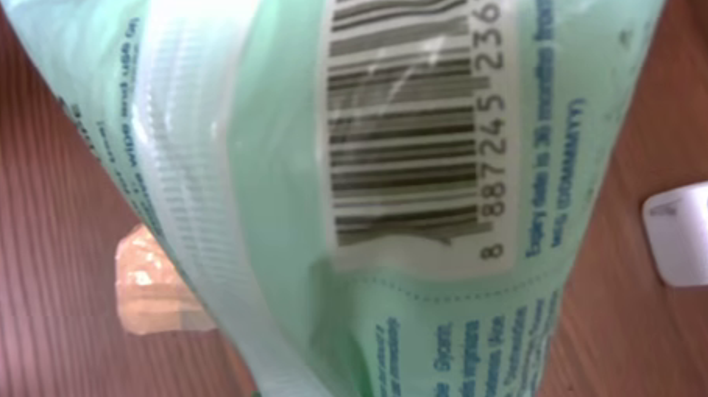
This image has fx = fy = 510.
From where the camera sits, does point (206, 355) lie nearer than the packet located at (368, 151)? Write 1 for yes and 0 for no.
0

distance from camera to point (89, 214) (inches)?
17.2 inches

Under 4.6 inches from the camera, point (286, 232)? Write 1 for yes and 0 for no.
1

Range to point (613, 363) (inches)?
17.6 inches

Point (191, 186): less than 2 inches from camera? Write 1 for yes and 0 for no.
0

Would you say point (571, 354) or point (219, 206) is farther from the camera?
Point (571, 354)

